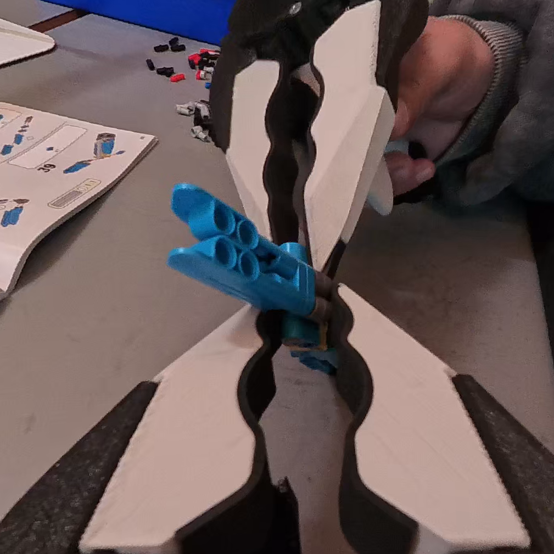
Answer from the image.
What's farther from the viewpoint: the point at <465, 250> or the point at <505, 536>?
The point at <465, 250>
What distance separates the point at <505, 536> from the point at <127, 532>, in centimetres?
Around 5.5 centimeters
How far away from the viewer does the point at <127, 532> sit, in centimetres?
Around 6.2 centimeters
